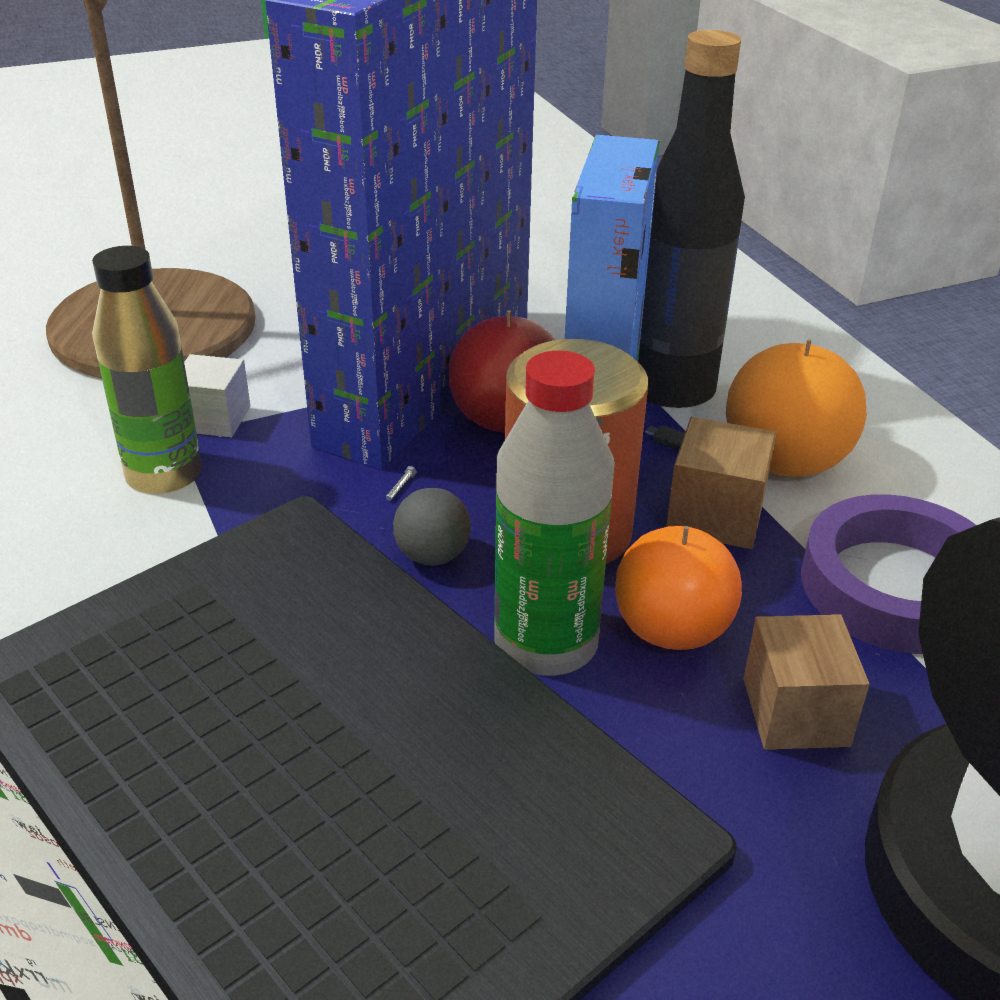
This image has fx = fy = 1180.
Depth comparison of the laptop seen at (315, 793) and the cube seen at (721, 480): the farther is the cube.
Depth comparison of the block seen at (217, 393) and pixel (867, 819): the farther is the block seen at (217, 393).
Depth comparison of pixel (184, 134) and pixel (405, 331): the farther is pixel (184, 134).
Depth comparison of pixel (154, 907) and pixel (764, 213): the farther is pixel (764, 213).
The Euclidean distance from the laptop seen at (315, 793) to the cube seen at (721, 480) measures 280 mm.
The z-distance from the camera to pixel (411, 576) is 637 mm.
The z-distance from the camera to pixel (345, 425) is 723 mm.
